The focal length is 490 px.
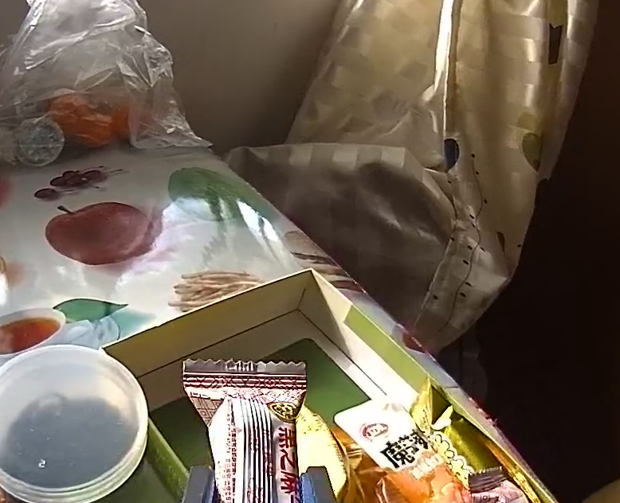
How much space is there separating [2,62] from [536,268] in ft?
2.742

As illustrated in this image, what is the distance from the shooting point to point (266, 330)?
0.304 meters

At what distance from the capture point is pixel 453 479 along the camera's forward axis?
0.229 metres

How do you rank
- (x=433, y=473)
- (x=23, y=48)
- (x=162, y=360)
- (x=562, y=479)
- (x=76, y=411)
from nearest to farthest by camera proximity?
(x=76, y=411) → (x=433, y=473) → (x=162, y=360) → (x=23, y=48) → (x=562, y=479)

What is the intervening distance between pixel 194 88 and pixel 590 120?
580 millimetres

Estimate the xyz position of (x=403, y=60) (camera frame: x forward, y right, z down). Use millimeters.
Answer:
(693, 143, -291)

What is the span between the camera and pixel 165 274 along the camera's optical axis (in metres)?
0.327

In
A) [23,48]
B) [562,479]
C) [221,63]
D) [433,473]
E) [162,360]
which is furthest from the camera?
[562,479]

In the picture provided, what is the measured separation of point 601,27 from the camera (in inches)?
22.24

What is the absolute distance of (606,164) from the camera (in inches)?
27.27

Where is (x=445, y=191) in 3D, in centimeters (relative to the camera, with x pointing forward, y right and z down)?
(66.1, 18.7, -8.8)

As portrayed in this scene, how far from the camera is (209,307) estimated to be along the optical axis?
0.851 ft

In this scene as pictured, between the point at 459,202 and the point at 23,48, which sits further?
the point at 459,202

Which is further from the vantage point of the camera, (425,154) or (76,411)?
(425,154)

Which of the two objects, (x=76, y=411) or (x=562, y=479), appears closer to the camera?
(x=76, y=411)

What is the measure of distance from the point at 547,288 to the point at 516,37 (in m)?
0.472

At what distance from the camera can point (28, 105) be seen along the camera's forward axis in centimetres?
37.9

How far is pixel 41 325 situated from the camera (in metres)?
0.259

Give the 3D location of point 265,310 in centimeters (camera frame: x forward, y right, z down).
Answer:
(30.2, -2.7, 3.7)

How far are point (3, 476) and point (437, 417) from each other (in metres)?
0.209

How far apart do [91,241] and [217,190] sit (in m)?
0.130

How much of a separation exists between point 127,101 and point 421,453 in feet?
1.174

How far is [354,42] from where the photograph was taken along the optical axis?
66.9 centimetres
